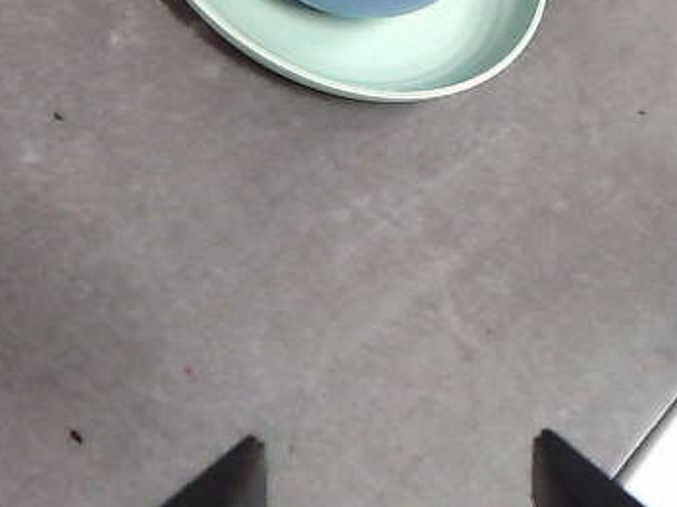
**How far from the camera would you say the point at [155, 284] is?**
33.2 centimetres

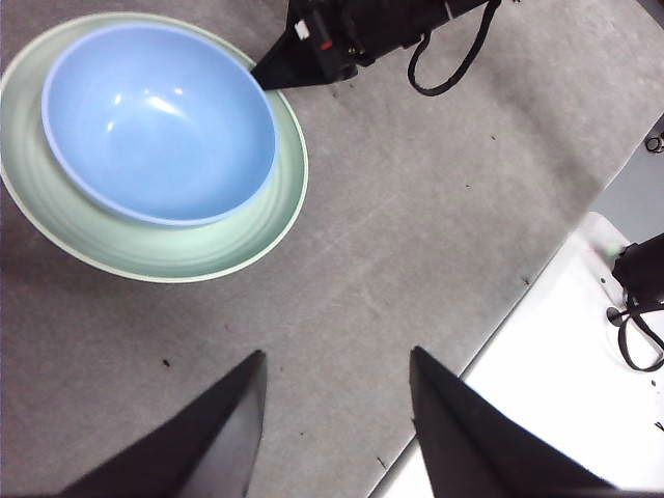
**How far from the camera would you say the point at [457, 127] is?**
48.8 centimetres

